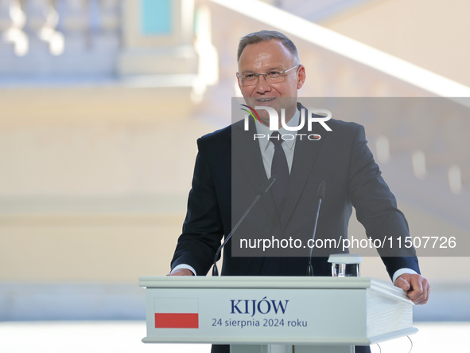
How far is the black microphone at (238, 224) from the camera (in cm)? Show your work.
Edges: (270, 177), (211, 275)
Physical size across the line of sight ≈ 28.6 cm
Size in the image = sqrt((270 - 211)^2 + (275 - 177)^2) = 114 px
Focal length ≈ 3200 px
Depth = focal length * physical size / size in the image = 3200 * 28.6 / 114 = 802.8 cm
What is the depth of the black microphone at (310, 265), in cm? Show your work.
Edges: (322, 181), (309, 276)
Physical size across the line of sight ≈ 23.8 cm
Size in the image = sqrt((322 - 309)^2 + (276 - 181)^2) = 96 px
Depth = focal length * physical size / size in the image = 3200 * 23.8 / 96 = 793.3 cm
